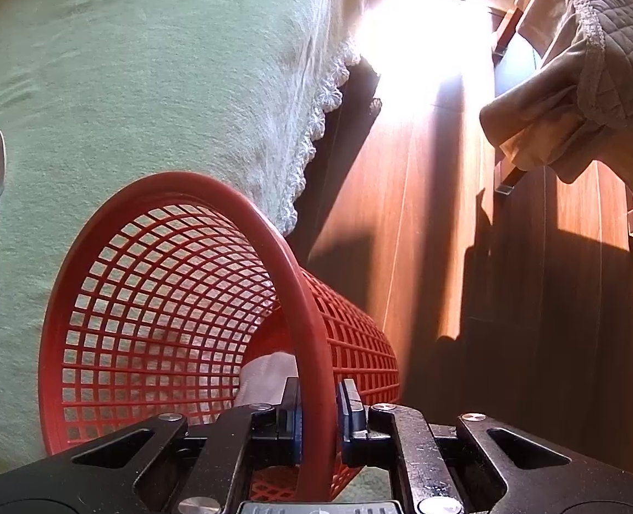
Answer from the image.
### Which is farther away in this picture, the surface at (165, 125) or the surface at (137, 288)?
surface at (165, 125)

### Which is farther away in this picture, the sunlit wood floor located at (568, 322) or the surface at (16, 434)?
sunlit wood floor located at (568, 322)

### Which is farther away in this picture, the surface at (390, 200) or the surface at (389, 427)?
surface at (390, 200)

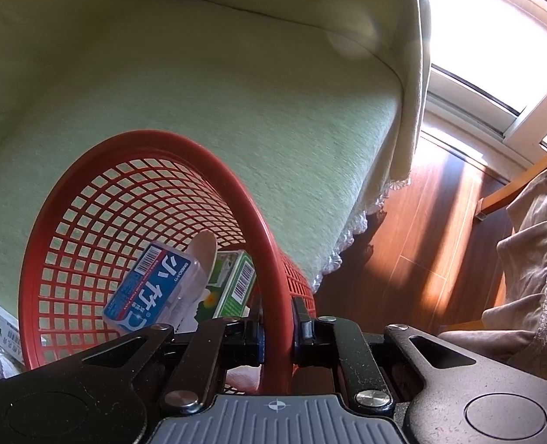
### Which is farther away in this picture, the surface at (24, 51) or the surface at (394, 312)?
surface at (394, 312)

### Which is farther away in this picture, the surface at (128, 350) or the surface at (457, 184)?
surface at (457, 184)

### Which is farther away in this picture, the surface at (434, 378) or the surface at (330, 54)?
surface at (330, 54)

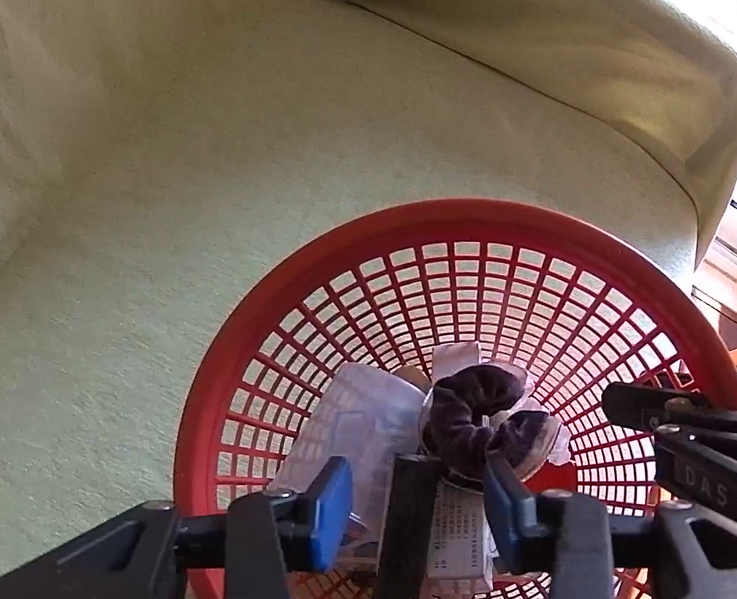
### Which is farther away in this picture, the surface at (1, 127) or the surface at (450, 1)?
surface at (450, 1)

### Which is farther away in this picture, the surface at (686, 149) or the surface at (175, 540)?
surface at (686, 149)

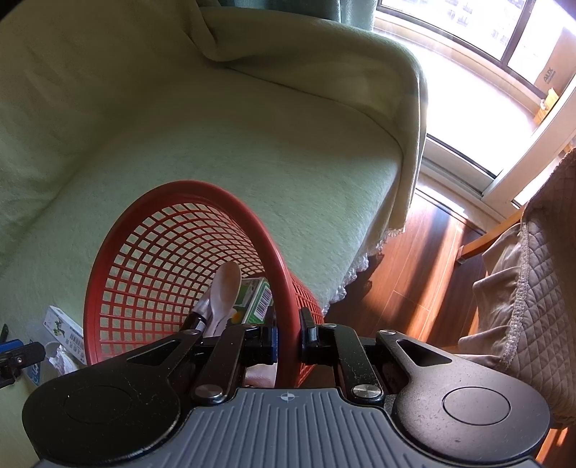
### Which is farther away in this picture, the surface at (169, 62) or the wooden floor located at (421, 288)?
wooden floor located at (421, 288)

### Which is farther away in this picture, the surface at (280, 191) or the surface at (354, 107)?
surface at (354, 107)

